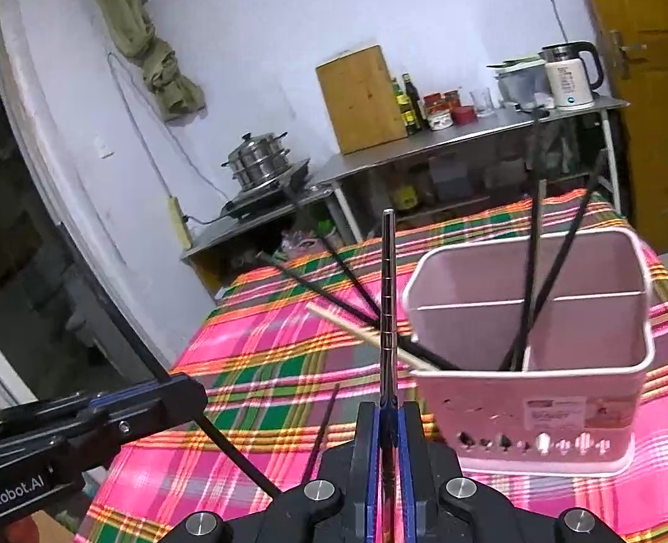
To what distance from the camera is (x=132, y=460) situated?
0.44 meters

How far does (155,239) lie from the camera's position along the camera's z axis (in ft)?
4.80

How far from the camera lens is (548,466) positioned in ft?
0.68

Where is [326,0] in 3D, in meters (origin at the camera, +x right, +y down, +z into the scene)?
(-0.080, -1.222, 1.398)

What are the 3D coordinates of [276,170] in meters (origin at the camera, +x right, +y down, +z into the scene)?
(-0.244, -0.419, 1.530)

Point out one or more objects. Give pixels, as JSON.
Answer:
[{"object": "thin metal chopstick", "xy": [387, 299]}]

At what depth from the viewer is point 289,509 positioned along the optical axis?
0.226 feet

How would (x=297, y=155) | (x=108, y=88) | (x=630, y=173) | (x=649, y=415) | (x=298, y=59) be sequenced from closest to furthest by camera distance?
(x=649, y=415), (x=630, y=173), (x=108, y=88), (x=298, y=59), (x=297, y=155)

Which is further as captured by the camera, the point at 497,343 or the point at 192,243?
the point at 192,243

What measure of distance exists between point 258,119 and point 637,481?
1.89 metres

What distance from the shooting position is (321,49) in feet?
4.99

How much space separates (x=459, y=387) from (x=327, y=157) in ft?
5.48

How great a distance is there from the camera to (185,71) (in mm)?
1650

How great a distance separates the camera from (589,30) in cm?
116.0

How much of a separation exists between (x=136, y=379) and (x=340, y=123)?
1.82 m

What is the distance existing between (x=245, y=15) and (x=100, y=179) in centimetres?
98.3

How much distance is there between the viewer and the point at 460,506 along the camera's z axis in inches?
2.59

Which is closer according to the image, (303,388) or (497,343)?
(497,343)
